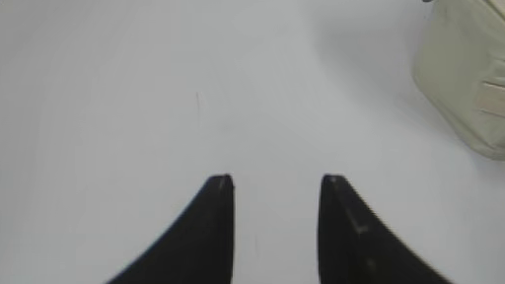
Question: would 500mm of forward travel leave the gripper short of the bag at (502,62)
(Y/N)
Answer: N.

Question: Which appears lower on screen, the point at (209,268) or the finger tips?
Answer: The point at (209,268) is lower in the image.

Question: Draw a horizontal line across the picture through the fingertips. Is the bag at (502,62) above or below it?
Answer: The bag at (502,62) appears above the fingertips in the picture.

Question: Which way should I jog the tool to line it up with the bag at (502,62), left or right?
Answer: Right, no doubt.

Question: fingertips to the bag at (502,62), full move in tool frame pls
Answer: You'd move 163mm to the right, 38mm down and 229mm forward.

